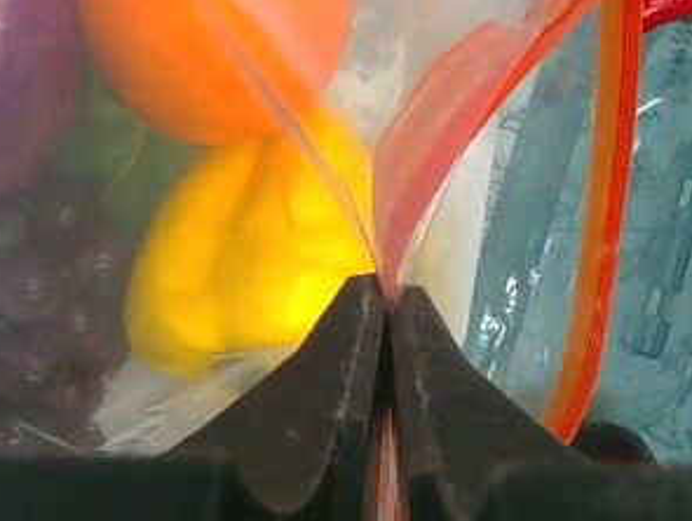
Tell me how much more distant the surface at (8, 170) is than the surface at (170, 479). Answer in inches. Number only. 9.2
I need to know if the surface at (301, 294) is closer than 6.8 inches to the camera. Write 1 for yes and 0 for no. 0
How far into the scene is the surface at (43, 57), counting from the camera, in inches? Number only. 10.2
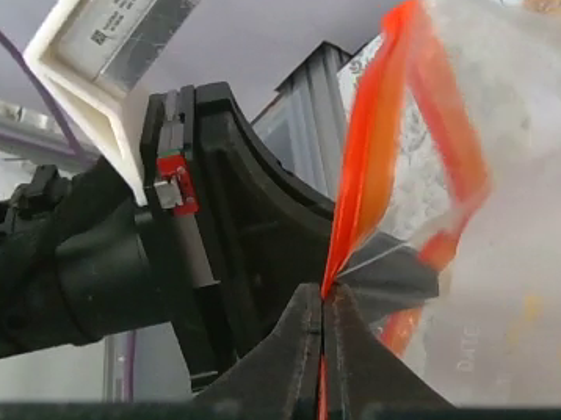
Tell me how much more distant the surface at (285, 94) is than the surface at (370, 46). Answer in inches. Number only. 4.4
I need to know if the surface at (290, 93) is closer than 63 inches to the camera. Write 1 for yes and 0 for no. 1
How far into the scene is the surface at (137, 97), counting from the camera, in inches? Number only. 7.8
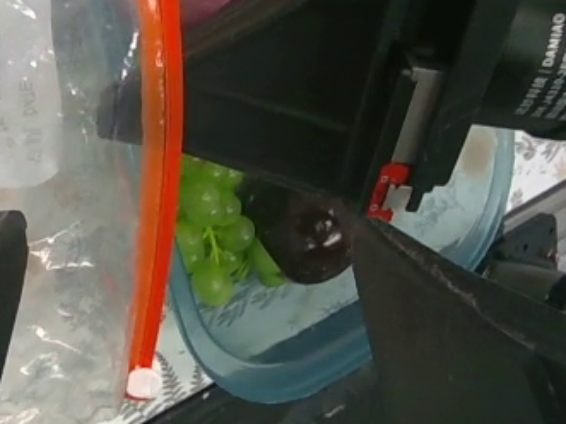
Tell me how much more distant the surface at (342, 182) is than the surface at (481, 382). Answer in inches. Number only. 4.6
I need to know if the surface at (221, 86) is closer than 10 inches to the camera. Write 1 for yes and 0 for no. 1
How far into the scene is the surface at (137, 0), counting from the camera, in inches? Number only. 7.2
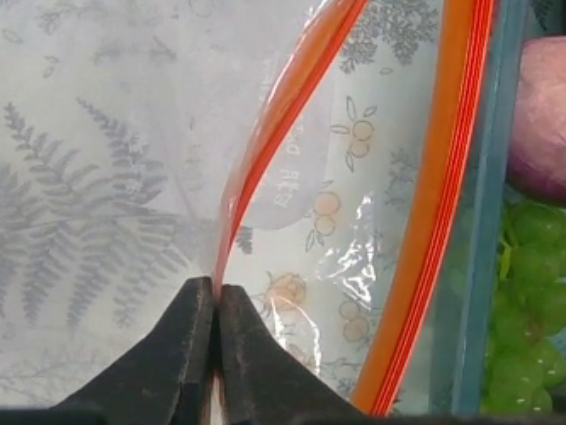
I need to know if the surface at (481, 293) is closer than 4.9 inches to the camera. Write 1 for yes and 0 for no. 0
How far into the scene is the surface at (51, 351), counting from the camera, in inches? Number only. 10.9
